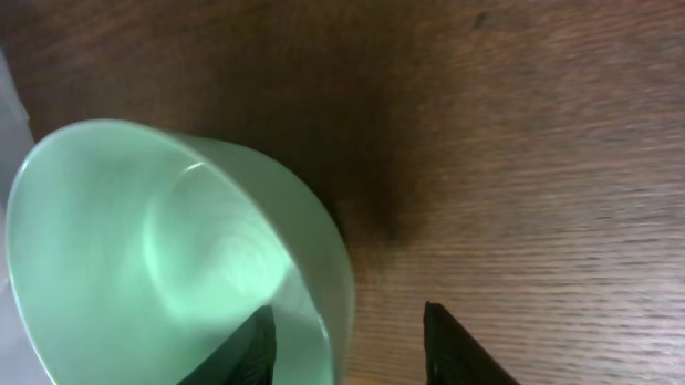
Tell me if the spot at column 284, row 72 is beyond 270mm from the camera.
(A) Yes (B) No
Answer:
(B)
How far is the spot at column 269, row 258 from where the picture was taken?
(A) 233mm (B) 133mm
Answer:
(B)
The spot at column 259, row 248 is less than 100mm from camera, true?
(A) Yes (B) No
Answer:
(B)
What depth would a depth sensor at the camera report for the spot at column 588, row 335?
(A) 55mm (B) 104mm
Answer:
(B)
